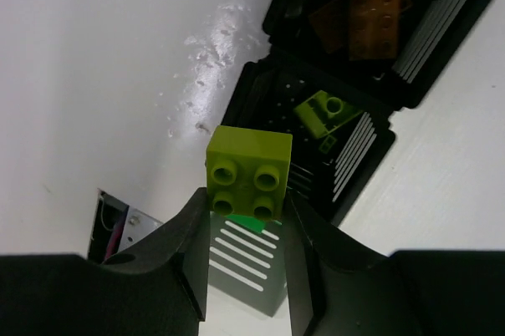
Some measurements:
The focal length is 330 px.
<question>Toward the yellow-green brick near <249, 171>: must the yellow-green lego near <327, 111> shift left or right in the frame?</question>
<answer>left</answer>
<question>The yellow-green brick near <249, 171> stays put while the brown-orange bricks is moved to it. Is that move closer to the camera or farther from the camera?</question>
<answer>closer</answer>
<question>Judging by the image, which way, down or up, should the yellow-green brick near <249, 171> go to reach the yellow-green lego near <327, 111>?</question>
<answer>up</answer>
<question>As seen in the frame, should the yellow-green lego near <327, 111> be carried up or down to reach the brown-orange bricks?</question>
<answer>up</answer>
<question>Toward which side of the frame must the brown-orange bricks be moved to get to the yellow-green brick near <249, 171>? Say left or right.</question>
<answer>left</answer>
